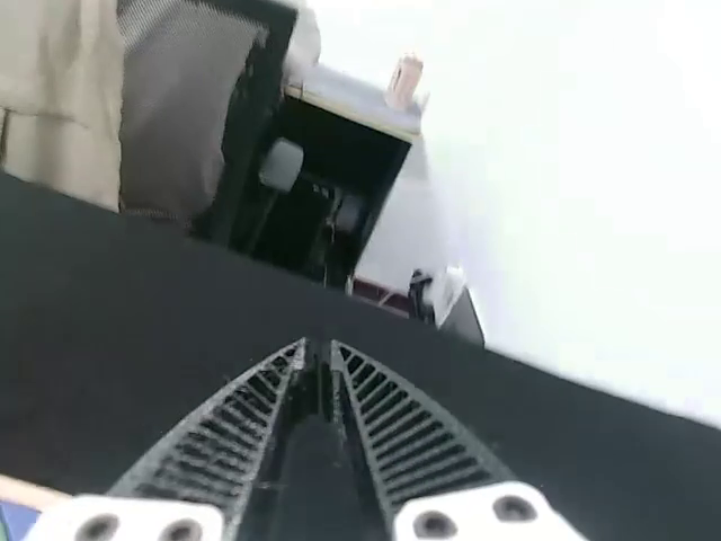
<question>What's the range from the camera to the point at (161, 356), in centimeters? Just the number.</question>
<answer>35.3</answer>
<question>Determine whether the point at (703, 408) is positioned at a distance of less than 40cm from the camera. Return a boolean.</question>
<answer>false</answer>
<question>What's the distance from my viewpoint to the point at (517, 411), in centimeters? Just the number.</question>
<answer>42.8</answer>
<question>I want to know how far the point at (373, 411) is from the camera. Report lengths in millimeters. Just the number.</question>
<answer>98</answer>
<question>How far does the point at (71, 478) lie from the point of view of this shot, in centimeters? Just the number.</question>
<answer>26.5</answer>
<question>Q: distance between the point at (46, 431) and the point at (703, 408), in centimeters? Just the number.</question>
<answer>74.6</answer>
